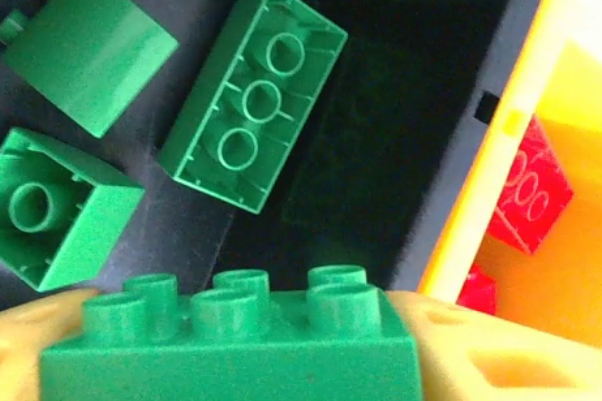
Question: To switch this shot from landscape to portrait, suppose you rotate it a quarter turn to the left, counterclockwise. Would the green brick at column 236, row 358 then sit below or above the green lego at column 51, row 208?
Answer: above

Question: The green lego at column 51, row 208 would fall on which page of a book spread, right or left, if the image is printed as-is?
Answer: left

